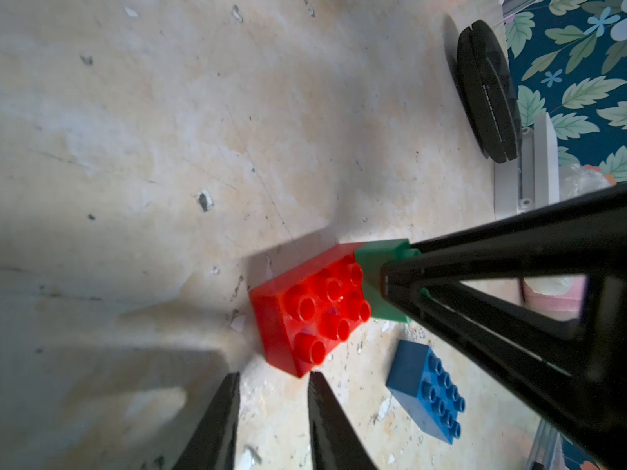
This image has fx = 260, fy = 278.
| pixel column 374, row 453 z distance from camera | 0.156 metres |
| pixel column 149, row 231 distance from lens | 0.081 metres |
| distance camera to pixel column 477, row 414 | 0.281 metres |
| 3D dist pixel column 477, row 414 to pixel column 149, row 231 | 0.335 metres |
